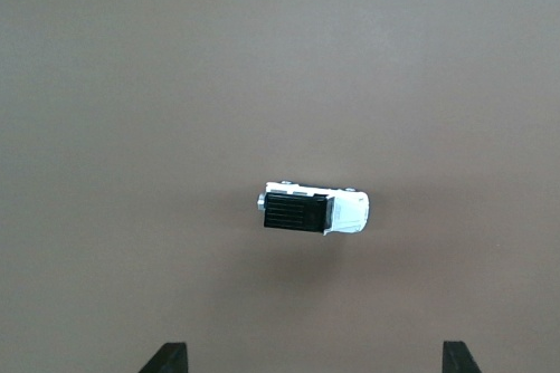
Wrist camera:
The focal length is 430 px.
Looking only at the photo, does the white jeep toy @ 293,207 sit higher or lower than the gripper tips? higher
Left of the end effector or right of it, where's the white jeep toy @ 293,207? left
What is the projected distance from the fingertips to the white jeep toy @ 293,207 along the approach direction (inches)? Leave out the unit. 13.3
